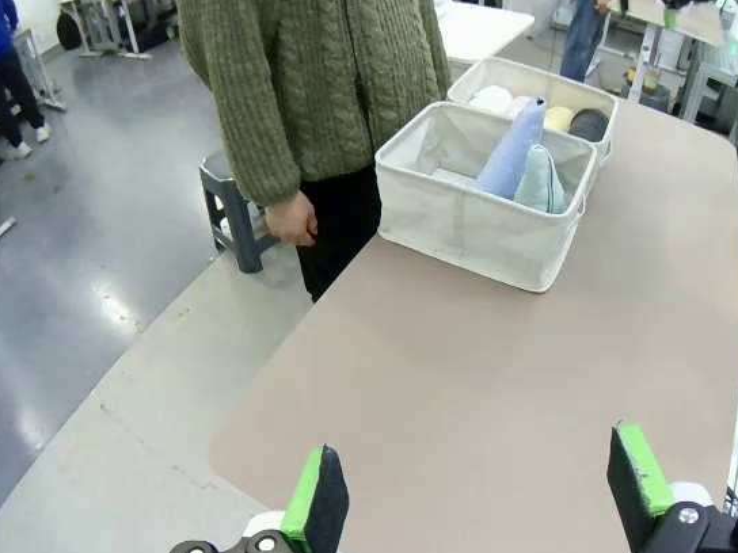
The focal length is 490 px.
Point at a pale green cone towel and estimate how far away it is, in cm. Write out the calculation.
Position in the image: (541, 183)
Edges: (537, 210), (552, 160)
Size in the image = √((552 − 537)² + (210 − 160)²) = 52 px
True size ≈ 6.6 cm
Distance = focal length × true size / size in the image = 490 × 6.6 / 52 = 62.2 cm
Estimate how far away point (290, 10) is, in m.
0.63
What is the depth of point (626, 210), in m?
0.82
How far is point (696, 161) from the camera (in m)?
0.95
